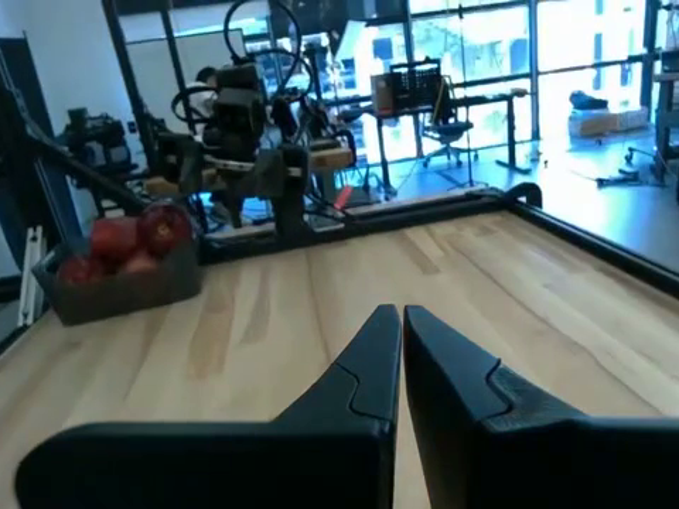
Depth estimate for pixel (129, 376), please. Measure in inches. About 18.6 in from the camera.
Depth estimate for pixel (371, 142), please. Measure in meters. Maybe 4.232 m.
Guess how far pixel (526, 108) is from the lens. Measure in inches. Estimated at 171.2 in.
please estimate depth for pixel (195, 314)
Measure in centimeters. 58.5 cm, roughly.
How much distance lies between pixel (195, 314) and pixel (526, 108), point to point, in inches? 178.0 in or so.
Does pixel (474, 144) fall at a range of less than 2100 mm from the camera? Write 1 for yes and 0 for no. 0
